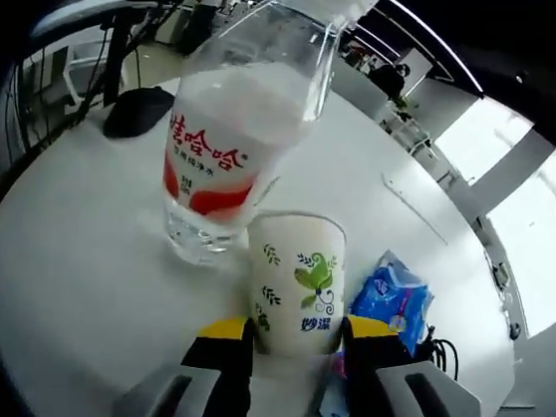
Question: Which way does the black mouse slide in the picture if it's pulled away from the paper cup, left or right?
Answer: left

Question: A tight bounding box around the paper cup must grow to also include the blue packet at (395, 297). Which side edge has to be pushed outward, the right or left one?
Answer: right

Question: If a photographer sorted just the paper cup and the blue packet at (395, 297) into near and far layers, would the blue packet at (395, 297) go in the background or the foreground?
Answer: the background

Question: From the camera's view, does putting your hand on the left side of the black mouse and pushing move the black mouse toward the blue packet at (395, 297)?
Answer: yes

